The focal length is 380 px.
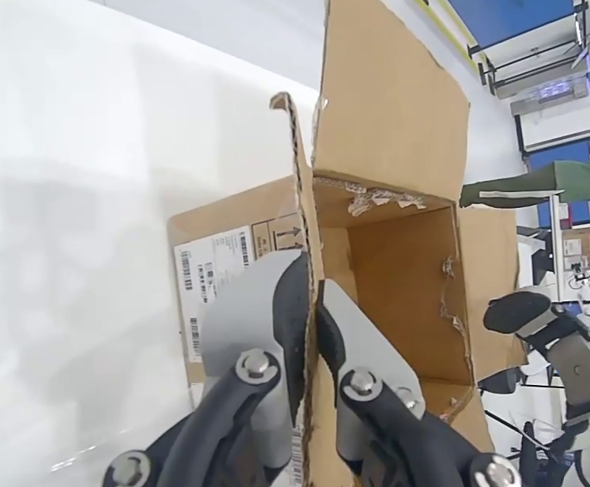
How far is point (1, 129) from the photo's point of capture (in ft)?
0.858

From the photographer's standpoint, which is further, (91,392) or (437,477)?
(91,392)

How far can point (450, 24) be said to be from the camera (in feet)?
10.571

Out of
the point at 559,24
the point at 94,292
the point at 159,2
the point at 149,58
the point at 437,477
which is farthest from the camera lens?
the point at 559,24

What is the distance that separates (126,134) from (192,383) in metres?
0.221

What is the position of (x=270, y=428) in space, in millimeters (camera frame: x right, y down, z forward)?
(-6, 45, 88)

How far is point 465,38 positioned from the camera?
136.41 inches

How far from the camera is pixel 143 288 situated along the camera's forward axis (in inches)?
12.42

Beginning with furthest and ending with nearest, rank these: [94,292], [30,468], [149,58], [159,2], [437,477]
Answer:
[159,2] > [149,58] > [94,292] > [30,468] > [437,477]

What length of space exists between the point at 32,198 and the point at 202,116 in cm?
18.3

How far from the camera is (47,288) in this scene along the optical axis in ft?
0.866

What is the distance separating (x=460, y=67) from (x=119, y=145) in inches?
149.51

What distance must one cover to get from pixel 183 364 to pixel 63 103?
229 mm

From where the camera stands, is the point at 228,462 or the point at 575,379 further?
the point at 575,379

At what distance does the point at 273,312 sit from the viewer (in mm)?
103

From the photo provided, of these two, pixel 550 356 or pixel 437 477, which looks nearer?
pixel 437 477

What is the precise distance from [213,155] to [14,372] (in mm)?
257

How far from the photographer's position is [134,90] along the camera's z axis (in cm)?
34.3

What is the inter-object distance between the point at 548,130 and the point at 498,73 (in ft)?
4.311

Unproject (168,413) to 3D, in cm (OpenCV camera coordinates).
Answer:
(-10.7, 14.4, 30.8)

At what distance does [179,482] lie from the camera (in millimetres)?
63

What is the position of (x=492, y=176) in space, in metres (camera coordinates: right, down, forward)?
(2.050, -0.693, 3.934)

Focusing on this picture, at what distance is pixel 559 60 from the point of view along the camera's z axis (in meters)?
3.824
